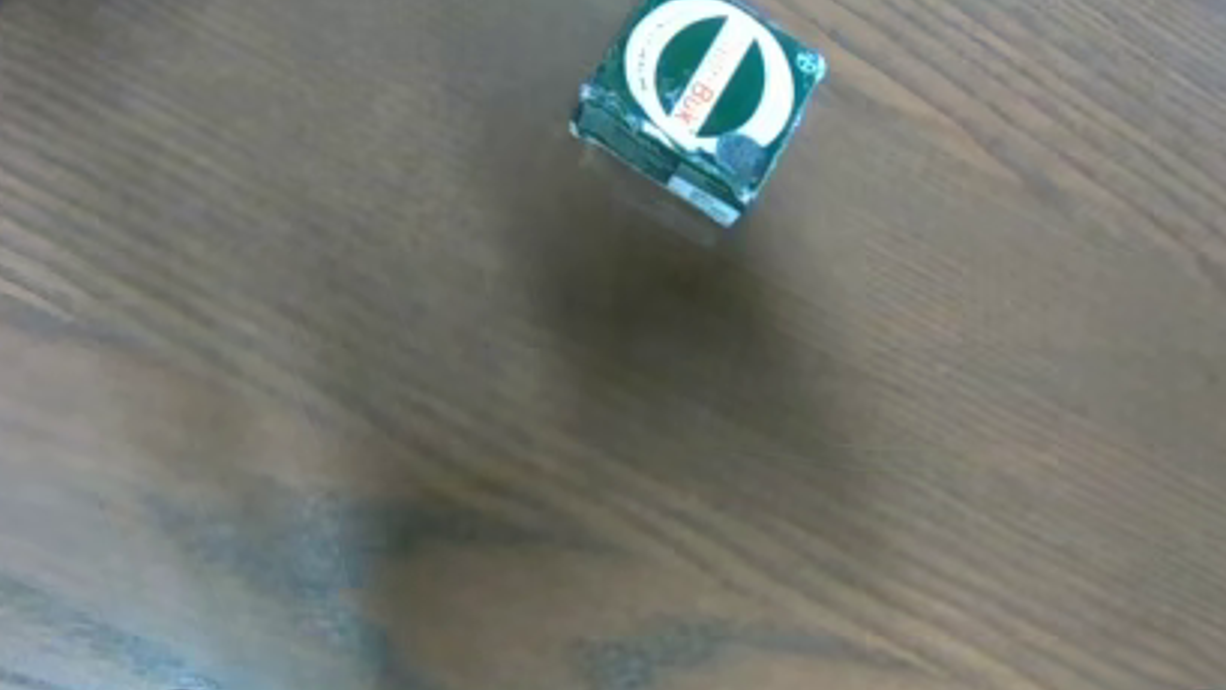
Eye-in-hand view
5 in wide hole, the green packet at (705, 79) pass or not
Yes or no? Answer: yes
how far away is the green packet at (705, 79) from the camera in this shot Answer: 307 mm from the camera.
